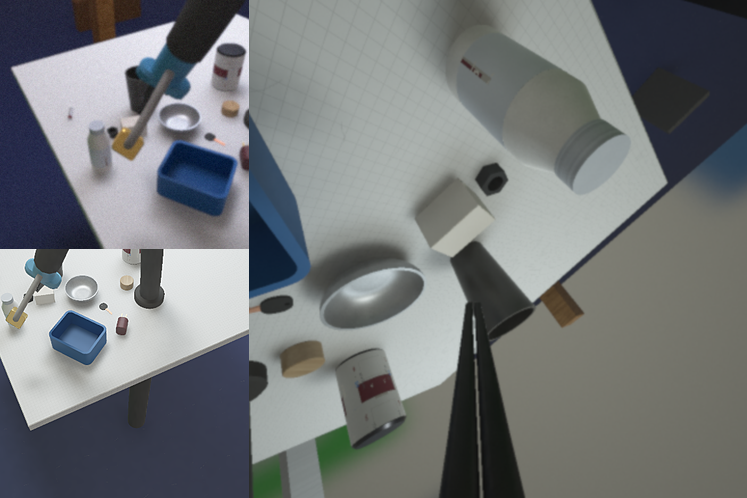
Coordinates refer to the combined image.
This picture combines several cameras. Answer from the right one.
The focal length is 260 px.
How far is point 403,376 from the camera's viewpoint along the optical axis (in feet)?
1.999

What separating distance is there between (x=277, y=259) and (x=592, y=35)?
262mm

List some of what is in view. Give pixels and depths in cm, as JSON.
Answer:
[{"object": "nut", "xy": [487, 175], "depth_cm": 23.0}, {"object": "block", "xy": [454, 218], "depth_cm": 21.7}, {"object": "cup", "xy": [491, 290], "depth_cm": 27.8}, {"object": "cylinder", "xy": [302, 358], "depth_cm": 27.5}, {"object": "bowl", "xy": [370, 294], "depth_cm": 28.1}, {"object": "bottle", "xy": [534, 109], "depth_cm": 11.3}]

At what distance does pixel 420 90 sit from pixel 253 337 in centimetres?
27.3

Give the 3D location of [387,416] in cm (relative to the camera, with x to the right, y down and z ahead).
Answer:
(-14.9, 22.2, 34.5)

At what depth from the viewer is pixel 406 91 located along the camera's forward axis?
15.2 cm

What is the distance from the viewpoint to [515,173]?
26.8 cm

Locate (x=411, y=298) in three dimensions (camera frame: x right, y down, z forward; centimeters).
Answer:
(-9.8, 5.5, 29.3)

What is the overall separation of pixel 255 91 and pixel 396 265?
147 mm

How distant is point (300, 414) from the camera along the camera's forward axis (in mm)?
445

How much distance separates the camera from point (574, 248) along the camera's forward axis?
0.559m

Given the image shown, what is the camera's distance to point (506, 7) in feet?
0.488

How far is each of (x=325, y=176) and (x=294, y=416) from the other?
49.7cm

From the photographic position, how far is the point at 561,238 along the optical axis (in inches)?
18.62

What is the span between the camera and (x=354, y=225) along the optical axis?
0.672ft
